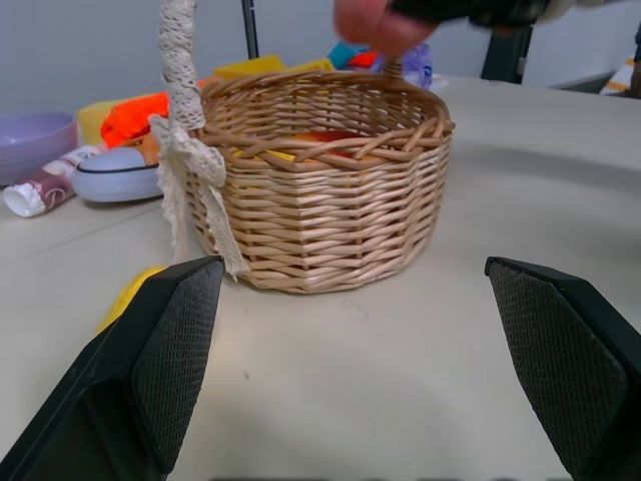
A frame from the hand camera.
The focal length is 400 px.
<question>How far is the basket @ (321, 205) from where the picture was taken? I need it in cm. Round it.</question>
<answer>Somewhere near 22 cm.</answer>
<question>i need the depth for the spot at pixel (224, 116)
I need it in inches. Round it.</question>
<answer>Estimated at 13 in.</answer>
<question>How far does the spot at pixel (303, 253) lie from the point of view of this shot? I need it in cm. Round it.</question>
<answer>Estimated at 24 cm.</answer>
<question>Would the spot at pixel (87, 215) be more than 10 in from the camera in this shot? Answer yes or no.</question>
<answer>Yes</answer>
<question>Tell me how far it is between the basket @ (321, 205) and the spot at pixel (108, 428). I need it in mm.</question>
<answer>About 174 mm apart.</answer>
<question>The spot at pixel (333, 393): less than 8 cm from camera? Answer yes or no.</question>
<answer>No</answer>
